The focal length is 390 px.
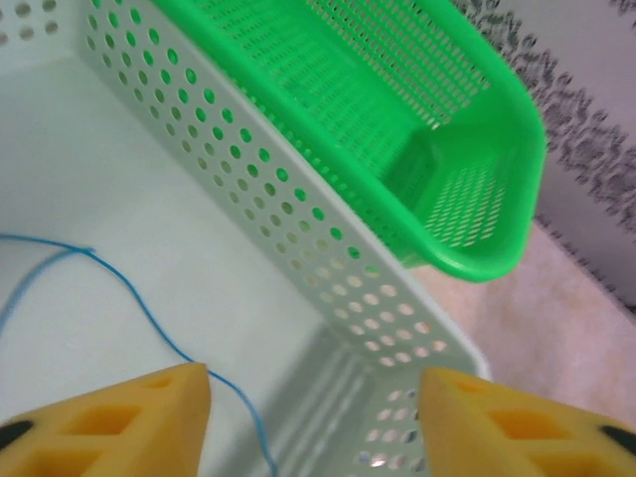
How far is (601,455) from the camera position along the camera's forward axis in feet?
0.188

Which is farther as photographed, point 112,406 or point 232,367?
point 232,367

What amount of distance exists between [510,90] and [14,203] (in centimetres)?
39.6

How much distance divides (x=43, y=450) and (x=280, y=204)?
0.183 m

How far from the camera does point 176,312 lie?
0.223 m

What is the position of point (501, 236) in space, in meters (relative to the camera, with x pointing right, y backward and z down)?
(0.126, -0.259, -0.004)

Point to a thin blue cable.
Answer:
(136, 294)

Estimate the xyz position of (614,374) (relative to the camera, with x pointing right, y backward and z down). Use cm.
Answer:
(33.6, -42.8, 14.6)

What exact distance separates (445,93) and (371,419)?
12.36 inches

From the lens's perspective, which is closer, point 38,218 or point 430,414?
point 430,414

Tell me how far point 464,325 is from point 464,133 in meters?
0.192

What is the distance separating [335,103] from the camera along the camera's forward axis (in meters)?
0.367

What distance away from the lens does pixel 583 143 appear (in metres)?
0.466

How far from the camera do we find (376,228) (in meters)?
0.223

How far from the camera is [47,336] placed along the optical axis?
0.189 m

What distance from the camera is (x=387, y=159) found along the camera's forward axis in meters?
0.372

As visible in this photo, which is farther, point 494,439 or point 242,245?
point 242,245

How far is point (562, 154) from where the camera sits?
485mm
